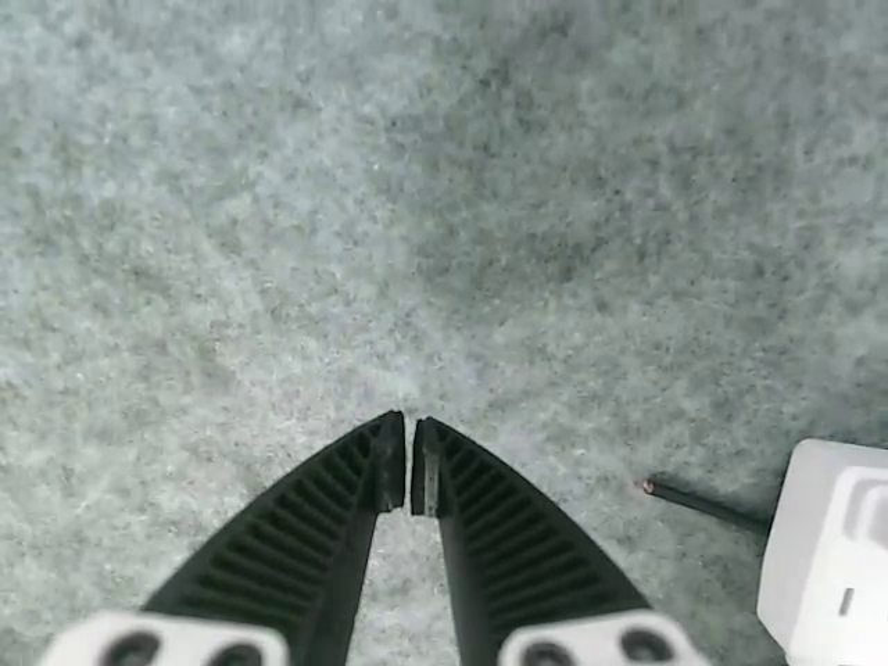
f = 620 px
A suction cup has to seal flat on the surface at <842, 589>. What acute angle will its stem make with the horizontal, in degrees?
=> ~74 deg.
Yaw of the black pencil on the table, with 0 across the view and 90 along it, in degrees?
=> ~19 deg.
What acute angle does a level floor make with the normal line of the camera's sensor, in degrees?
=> ~71 deg.
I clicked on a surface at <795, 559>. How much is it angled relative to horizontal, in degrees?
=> ~90 deg.
